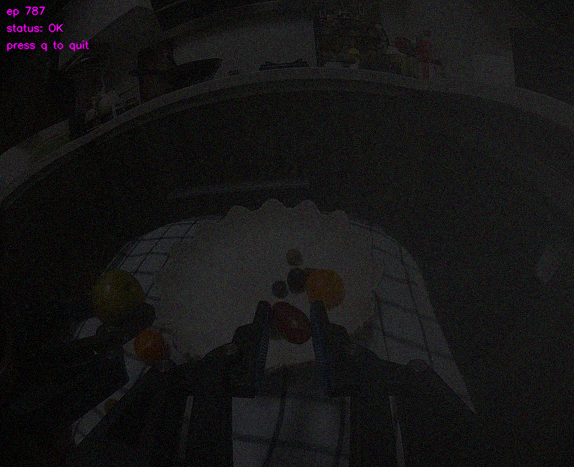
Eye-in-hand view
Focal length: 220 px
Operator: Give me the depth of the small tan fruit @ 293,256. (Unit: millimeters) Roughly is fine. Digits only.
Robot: 324
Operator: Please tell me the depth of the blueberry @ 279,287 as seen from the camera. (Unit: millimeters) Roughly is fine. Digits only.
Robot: 280
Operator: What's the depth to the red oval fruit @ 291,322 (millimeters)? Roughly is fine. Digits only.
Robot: 112
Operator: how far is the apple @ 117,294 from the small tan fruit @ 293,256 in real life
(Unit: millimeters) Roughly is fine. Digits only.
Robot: 241
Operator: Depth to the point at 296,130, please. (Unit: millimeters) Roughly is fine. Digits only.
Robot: 642
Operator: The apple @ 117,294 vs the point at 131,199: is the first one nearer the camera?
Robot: Yes
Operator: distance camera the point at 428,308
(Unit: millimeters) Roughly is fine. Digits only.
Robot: 245
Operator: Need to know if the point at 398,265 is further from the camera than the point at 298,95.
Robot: No
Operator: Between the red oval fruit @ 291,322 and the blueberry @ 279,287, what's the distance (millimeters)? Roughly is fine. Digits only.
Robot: 169
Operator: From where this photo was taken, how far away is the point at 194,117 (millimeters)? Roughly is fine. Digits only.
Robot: 607
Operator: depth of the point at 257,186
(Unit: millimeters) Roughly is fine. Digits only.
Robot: 768
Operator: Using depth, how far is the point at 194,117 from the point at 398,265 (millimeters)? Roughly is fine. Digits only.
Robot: 744
